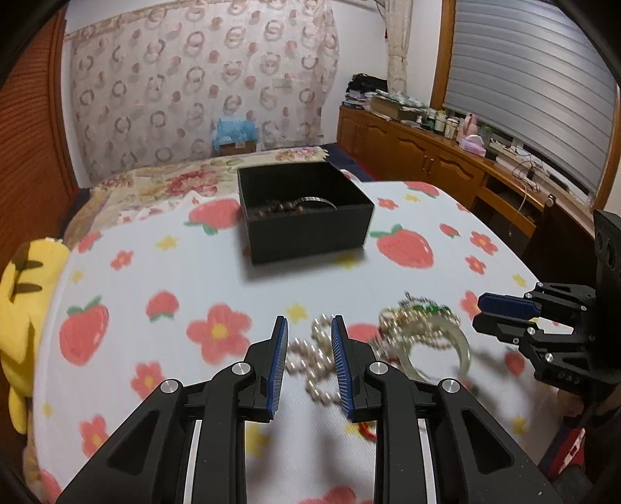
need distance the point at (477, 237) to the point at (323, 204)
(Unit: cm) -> 25.7
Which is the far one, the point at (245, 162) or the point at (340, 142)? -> point at (340, 142)
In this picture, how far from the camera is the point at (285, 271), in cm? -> 23.3
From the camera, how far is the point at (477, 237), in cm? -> 31.6
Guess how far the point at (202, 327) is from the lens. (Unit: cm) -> 18.0
